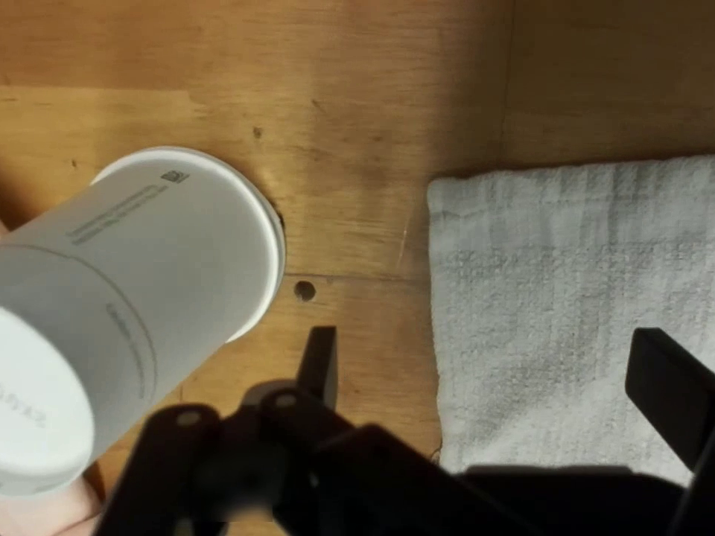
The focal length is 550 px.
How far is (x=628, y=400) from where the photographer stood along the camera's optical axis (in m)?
0.239

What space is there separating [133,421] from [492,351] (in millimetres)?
149

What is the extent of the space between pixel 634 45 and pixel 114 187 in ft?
0.636

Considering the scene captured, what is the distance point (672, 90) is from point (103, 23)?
0.716 feet

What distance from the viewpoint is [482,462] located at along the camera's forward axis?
26.2 cm

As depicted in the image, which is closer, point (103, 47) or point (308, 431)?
point (308, 431)

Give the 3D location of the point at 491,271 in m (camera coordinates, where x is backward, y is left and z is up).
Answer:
(-0.229, -0.057, -0.001)

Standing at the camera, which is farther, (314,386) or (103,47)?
(103,47)

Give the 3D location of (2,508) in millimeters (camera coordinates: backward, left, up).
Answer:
(-296, 187, -127)

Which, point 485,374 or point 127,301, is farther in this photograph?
point 485,374

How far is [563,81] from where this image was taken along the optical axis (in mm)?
200

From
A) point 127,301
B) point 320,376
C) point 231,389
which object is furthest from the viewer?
point 231,389

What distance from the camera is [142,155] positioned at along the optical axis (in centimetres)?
22.8

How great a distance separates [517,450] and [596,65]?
0.563 feet

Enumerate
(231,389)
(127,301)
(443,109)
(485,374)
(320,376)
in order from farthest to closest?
(231,389)
(485,374)
(443,109)
(127,301)
(320,376)

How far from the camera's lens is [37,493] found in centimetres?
15.3

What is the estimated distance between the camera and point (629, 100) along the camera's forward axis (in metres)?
0.199

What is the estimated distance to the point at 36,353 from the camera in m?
0.136

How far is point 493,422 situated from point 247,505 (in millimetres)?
162

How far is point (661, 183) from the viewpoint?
0.664 feet

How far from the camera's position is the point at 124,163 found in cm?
23.0

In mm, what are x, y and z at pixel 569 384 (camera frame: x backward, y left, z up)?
(-237, -94, -52)

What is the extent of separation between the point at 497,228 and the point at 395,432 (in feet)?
0.376
